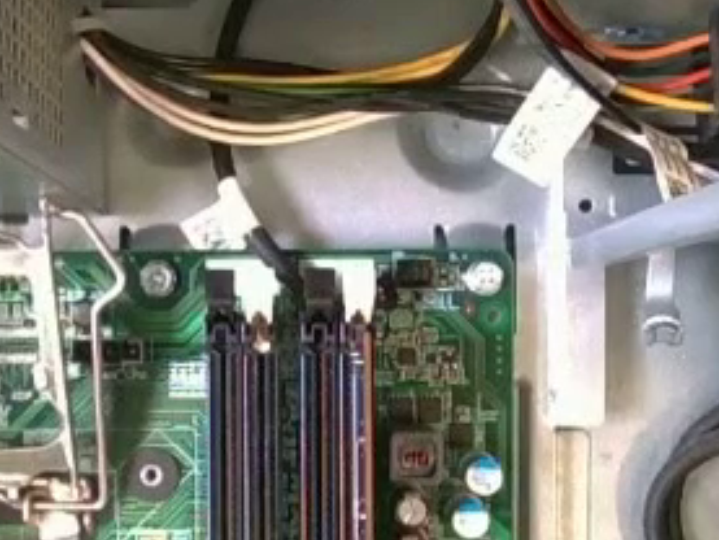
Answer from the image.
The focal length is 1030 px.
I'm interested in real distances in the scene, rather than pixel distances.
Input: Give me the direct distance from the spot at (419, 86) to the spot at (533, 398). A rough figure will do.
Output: 0.07 m
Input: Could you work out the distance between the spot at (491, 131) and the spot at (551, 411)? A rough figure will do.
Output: 0.07 m
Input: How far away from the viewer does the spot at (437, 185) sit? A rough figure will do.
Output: 0.24 m
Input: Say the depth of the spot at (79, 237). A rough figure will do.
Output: 0.23 m
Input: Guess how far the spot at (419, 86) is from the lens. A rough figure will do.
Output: 0.23 m
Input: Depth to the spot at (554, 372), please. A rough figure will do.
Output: 0.24 m
